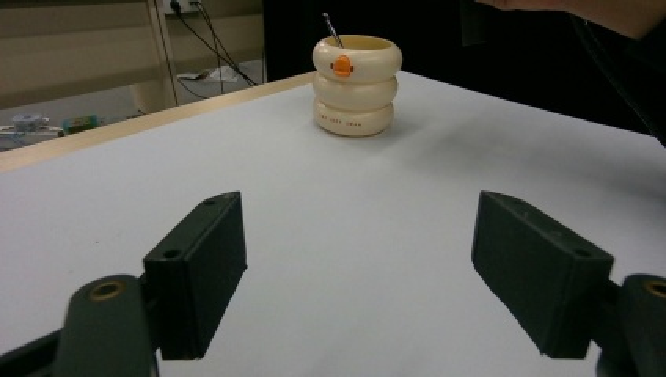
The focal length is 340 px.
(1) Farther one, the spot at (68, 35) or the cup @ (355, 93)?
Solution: It would be the spot at (68, 35).
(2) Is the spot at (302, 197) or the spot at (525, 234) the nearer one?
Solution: The spot at (525, 234) is closest.
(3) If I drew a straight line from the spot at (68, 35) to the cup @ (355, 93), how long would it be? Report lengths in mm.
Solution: Roughly 1509 mm in a straight line.
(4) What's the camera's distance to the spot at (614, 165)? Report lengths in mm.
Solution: About 389 mm.
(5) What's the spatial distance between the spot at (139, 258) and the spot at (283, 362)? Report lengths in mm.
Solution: Looks like 133 mm.
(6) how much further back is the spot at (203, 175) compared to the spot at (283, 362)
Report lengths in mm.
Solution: It's 144 mm farther away.
